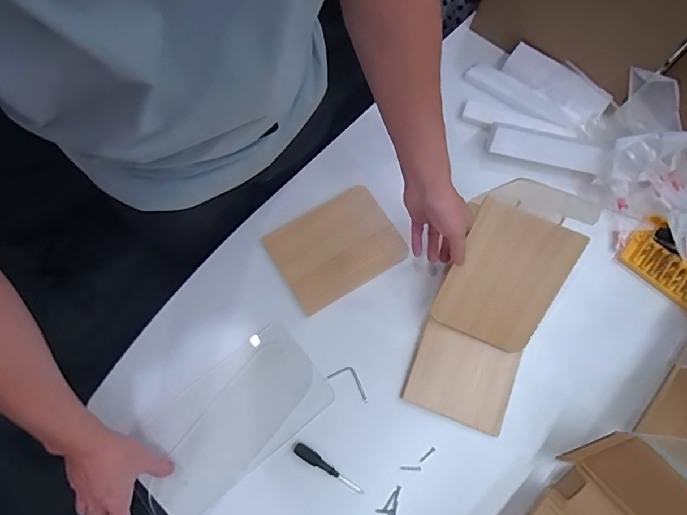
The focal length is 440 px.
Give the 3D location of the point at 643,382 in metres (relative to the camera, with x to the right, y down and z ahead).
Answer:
(0.484, 0.203, 0.706)

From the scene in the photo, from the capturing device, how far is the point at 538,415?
67.2 centimetres

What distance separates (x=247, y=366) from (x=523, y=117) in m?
0.668

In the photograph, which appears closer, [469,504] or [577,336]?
[469,504]

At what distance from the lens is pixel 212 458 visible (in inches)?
24.36

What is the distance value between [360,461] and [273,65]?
53.6 centimetres

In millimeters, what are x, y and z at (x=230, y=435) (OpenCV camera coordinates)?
(-166, 262, 633)

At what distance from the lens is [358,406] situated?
2.158ft

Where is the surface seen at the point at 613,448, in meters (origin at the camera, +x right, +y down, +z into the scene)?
(0.371, 0.264, 0.600)

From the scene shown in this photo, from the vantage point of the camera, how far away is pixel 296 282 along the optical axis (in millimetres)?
743

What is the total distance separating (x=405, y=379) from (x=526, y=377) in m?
0.200

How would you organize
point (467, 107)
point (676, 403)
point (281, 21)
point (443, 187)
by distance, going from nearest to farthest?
point (281, 21) → point (443, 187) → point (676, 403) → point (467, 107)

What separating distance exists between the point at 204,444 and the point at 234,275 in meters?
0.257

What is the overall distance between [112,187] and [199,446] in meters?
0.380

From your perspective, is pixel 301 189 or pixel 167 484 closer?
pixel 167 484

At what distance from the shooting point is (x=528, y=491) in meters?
0.627

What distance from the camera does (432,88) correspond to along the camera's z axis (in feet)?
1.559

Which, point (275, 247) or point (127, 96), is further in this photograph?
point (275, 247)

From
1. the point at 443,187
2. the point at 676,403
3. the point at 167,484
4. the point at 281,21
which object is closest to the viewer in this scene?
the point at 281,21

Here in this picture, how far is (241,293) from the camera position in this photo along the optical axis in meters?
0.697

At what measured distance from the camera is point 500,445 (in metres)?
0.652

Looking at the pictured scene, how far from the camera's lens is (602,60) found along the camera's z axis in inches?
30.92

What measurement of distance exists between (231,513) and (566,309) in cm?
62.2
